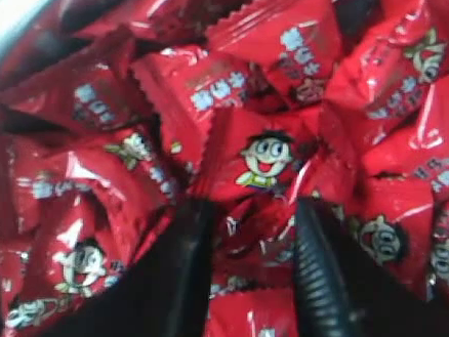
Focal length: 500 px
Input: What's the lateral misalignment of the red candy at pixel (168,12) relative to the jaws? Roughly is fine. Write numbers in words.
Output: left by twenty millimetres
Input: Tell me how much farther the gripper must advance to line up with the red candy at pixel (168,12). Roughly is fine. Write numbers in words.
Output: fifteen millimetres
